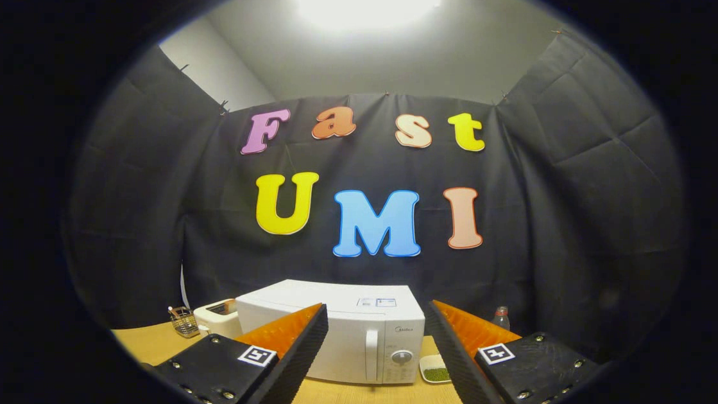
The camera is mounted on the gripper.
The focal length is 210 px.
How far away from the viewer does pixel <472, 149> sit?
Estimated at 86.9 cm.
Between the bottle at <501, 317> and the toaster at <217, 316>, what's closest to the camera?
Should be the bottle.
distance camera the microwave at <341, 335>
Estimated at 30.1 cm.
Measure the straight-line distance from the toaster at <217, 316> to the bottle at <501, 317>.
About 67.8 cm apart.
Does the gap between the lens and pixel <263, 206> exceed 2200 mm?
No
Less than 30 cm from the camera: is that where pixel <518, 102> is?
No
